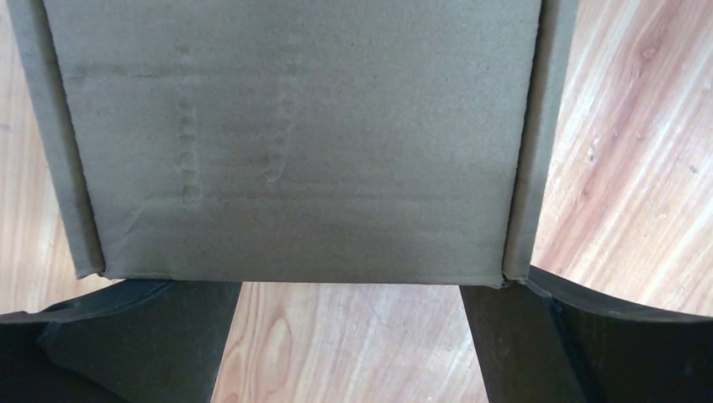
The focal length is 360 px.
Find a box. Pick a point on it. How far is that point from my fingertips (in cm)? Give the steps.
Where the fingertips would meet: at (338, 243), depth ~ 14.9 cm
Box: at (303, 140), depth ~ 7.6 cm
Ahead = object depth - fingertip depth = 7.6 - 14.9 = -7.3 cm
Right of the fingertips ~ -0.5 cm
Down from the fingertips ~ -3.0 cm
Total distance = sqrt(ahead**2 + right**2 + down**2) = sqrt((-7.3)**2 + (-0.5)**2 + (-3.0)**2) = 7.9 cm
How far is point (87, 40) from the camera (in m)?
0.069
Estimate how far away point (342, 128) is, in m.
0.075
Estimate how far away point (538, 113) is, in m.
0.073
